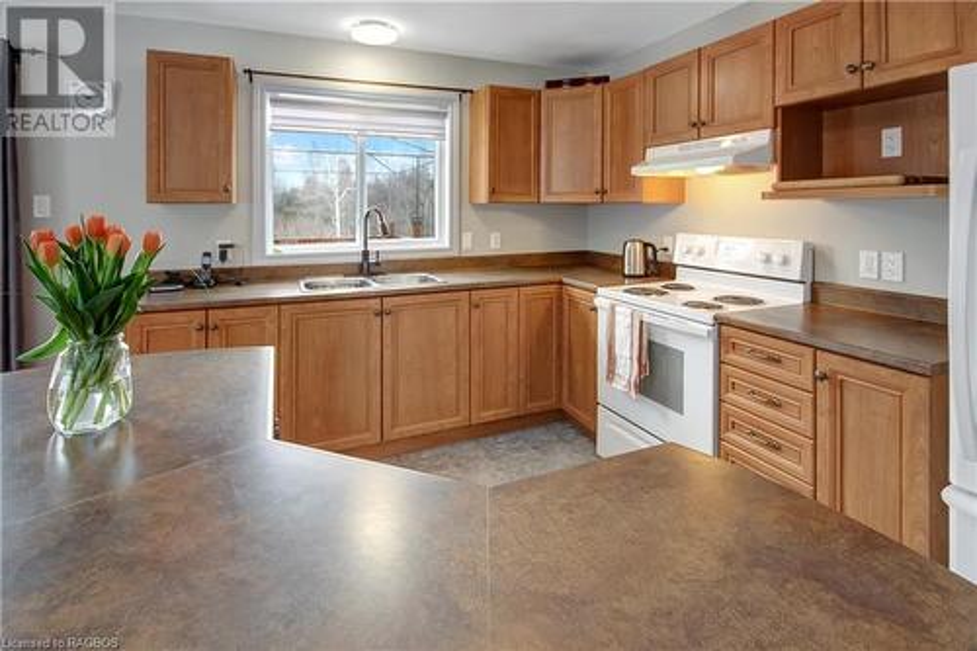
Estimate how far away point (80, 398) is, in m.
1.244
